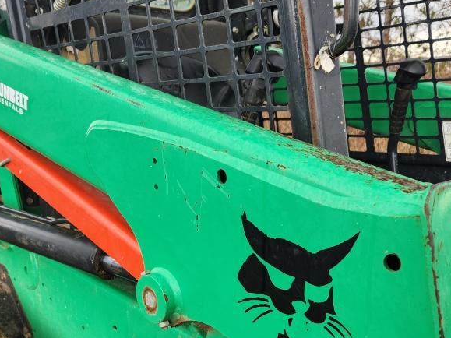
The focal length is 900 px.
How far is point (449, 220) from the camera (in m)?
1.516
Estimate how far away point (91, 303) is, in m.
2.392
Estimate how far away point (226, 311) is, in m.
1.783
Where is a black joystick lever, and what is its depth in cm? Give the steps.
Position in the image: (402, 103)
Edges: (390, 169), (412, 58)
Apparent size = √((412 − 390)² + (169 − 58)²) = 113 px
Physical size ≈ 28.2 cm
Distance from the camera = focal length × physical size / apparent size = 900 × 28.2 / 113 = 224.6 cm
